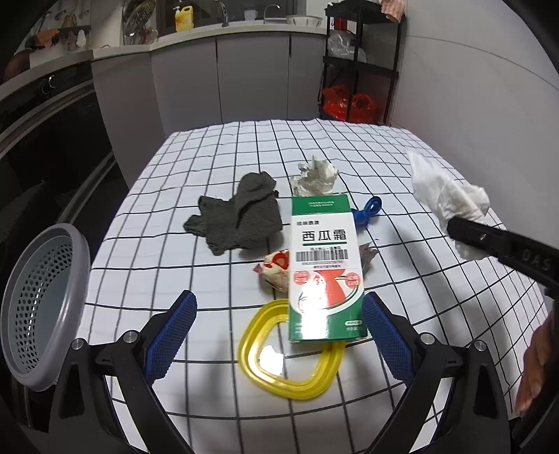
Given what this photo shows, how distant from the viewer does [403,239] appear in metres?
0.225

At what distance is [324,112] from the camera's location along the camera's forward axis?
2.856 feet

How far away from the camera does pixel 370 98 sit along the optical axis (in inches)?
26.12

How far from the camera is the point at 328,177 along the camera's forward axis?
21.4 centimetres

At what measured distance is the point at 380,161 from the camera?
355mm

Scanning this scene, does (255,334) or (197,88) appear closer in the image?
(255,334)

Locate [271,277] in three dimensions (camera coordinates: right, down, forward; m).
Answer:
(-0.006, 0.033, 0.160)

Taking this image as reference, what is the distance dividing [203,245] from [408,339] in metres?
0.203

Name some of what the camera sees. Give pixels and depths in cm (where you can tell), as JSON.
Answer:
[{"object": "yellow ring lid", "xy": [286, 360]}, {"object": "grey perforated basket", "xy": [42, 314]}, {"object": "black shelf rack", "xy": [360, 63], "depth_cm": 54.0}, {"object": "blue clip", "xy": [367, 210], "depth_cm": 23.1}, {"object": "dark grey cloth", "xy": [237, 217], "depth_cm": 19.7}]

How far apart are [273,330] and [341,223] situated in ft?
0.330

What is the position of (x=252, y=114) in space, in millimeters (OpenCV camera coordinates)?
(-145, -632, 1007)

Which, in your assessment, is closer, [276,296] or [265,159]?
[276,296]

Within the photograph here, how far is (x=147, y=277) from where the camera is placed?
186mm

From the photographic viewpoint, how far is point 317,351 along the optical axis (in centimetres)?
14.7

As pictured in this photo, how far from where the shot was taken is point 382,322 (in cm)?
8.4

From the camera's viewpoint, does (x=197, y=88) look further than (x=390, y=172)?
Yes

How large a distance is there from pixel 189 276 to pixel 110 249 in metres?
0.127

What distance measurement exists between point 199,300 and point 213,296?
1.4 centimetres
